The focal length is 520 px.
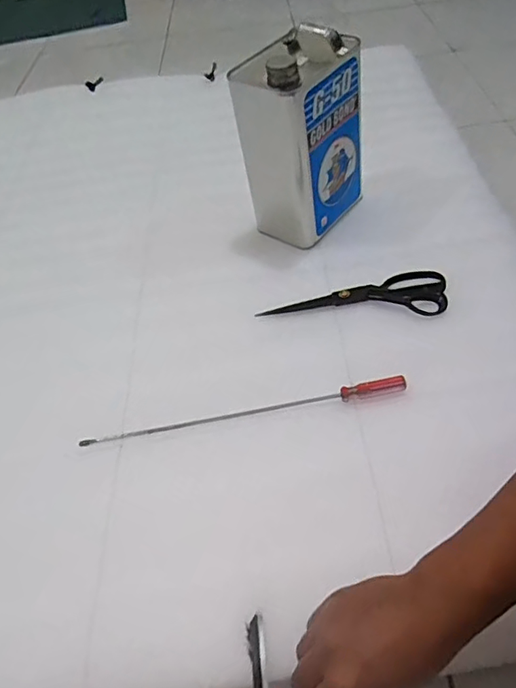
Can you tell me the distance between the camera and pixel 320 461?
52.2cm

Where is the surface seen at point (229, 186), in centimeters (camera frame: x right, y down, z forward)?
(-4.1, -24.9, 84.0)

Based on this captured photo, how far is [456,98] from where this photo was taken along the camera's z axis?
1.27 metres

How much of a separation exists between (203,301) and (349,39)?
1.272 feet

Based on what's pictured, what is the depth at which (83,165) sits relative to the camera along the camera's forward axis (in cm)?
98.1

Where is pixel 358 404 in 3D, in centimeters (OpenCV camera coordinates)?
(11.0, 6.5, 55.5)

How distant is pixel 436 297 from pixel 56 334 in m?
0.48

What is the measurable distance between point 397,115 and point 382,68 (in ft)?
0.58

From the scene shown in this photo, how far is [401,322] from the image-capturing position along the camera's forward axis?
0.63m

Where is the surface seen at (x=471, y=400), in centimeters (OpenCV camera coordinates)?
(23.0, 6.1, 53.8)

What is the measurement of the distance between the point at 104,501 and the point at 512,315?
521 millimetres

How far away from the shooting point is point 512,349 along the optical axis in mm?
583

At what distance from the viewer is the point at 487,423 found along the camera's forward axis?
518mm

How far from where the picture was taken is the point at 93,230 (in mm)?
864

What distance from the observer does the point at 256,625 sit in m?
0.43

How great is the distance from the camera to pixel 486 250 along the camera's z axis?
72.1 cm

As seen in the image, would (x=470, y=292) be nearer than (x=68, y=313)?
Yes

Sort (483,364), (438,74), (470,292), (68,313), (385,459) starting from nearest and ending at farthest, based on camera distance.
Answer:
(385,459)
(483,364)
(470,292)
(68,313)
(438,74)

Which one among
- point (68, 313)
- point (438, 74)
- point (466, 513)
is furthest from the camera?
point (438, 74)

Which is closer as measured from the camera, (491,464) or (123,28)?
(491,464)

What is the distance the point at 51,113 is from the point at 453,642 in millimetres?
1164

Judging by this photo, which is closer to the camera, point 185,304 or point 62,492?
point 62,492

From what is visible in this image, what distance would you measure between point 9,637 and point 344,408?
0.37 metres
